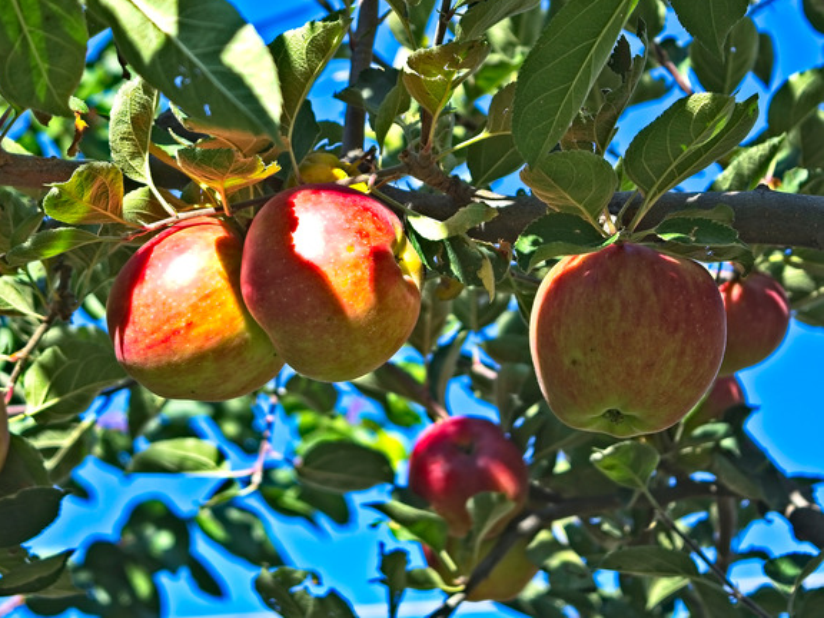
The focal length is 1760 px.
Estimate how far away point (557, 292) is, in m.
0.707
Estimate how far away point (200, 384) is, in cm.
69.6
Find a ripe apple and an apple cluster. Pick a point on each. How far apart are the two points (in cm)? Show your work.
Ripe apple: at (625, 339), depth: about 68.6 cm
Apple cluster: at (268, 296), depth: about 66.0 cm
Gap across the image: about 14.1 cm
Depth gap = 68.6 - 66.0 = 2.6 cm
Total distance = sqrt(gap across the image^2 + depth gap^2) = sqrt(14.1^2 + 2.6^2) = 14.3 cm
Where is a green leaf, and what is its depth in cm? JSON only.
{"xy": [685, 140], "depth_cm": 66.1}
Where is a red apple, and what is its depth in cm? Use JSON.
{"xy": [331, 281], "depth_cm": 65.6}
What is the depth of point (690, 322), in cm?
68.7
